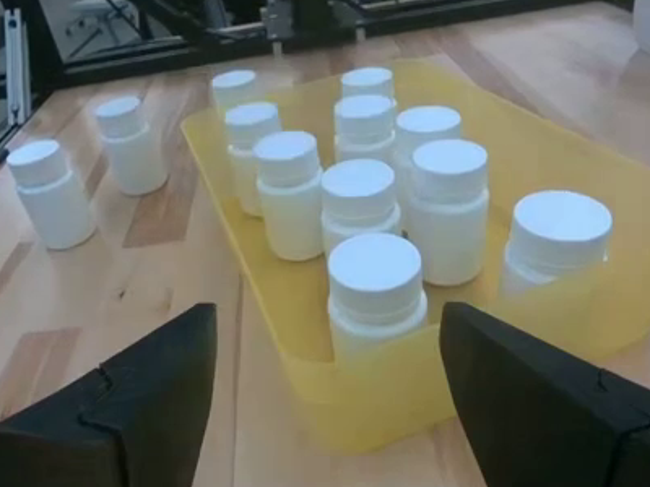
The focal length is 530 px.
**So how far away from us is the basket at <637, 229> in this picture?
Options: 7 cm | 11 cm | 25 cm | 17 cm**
25 cm

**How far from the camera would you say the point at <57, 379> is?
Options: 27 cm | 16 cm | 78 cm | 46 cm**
27 cm

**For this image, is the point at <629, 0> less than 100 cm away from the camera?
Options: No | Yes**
Yes

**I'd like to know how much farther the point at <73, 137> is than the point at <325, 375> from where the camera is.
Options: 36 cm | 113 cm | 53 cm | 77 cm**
36 cm

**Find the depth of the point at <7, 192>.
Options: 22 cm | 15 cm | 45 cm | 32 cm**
45 cm

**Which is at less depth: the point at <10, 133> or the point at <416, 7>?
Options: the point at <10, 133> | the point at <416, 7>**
the point at <10, 133>

